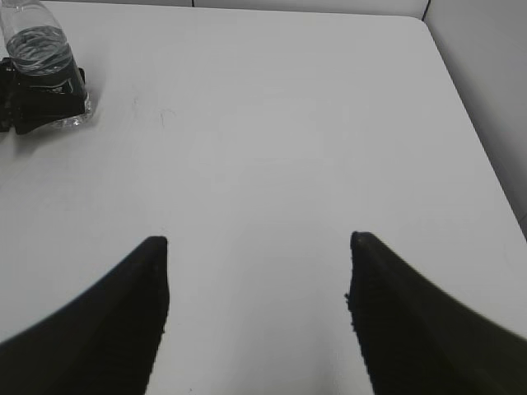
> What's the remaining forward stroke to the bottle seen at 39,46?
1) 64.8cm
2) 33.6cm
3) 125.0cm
2)
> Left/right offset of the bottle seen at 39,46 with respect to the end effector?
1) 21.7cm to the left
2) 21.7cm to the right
1)
